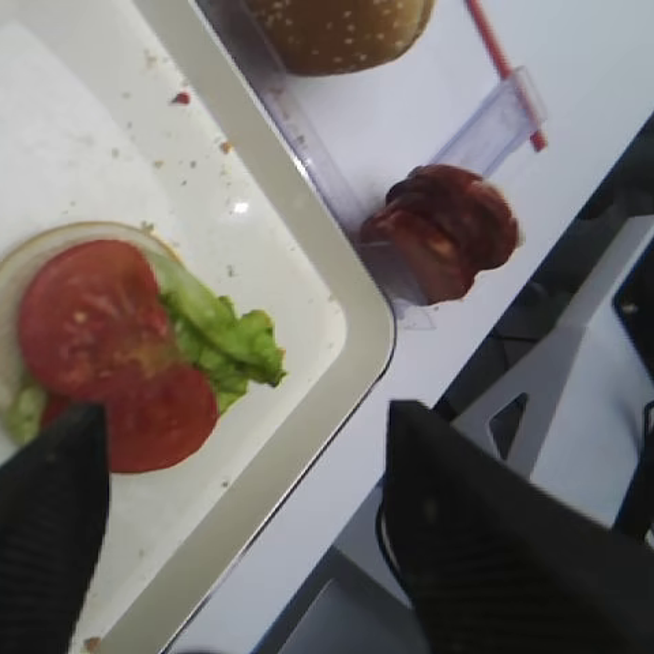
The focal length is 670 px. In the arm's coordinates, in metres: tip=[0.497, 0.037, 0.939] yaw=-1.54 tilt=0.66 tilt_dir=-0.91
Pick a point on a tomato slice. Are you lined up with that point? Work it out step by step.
Tomato slice: at (96, 333)
Going straight down, the gripper lands at: (49, 378)
Error right in the picture ≈ 0.014 m
Error up in the picture ≈ 0.015 m
Picture right, in the arm's axes = (cos(yaw), sin(yaw)) = (cos(-1.54), sin(-1.54)) = (0.031, -1.000)
Picture up, in the arm's axes = (-sin(yaw), cos(yaw)) = (1.000, 0.031)
Move = error right · picture right + error up · picture up = 0.014 · (0.031, -1.000) + 0.015 · (1.000, 0.031) = (0.015, -0.014) m
New position = tip + move = (0.497, 0.037) + (0.015, -0.014) = (0.512, 0.023) m
Length of the move = √(0.015² + (-0.014)²) = 0.021 m
Lined up (within 0.02 m)? 0.021 ≥ 0.02, so no
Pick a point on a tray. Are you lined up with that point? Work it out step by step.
Tray: at (19, 119)
Going straight down, the gripper lands at: (49, 378)
Error right in the picture ≈ -0.001 m
Error up in the picture ≈ 0.092 m
Picture right, in the arm's axes = (cos(yaw), sin(yaw)) = (cos(-1.54), sin(-1.54)) = (0.031, -1.000)
Picture up, in the arm's axes = (-sin(yaw), cos(yaw)) = (1.000, 0.031)
Move = error right · picture right + error up · picture up = -0.001 · (0.031, -1.000) + 0.092 · (1.000, 0.031) = (0.092, 0.004) m
New position = tip + move = (0.497, 0.037) + (0.092, 0.004) = (0.589, 0.041) m
Length of the move = √(0.092² + 0.004²) = 0.092 m
Lined up (within 0.02 m)? 0.092 ≥ 0.02, so no
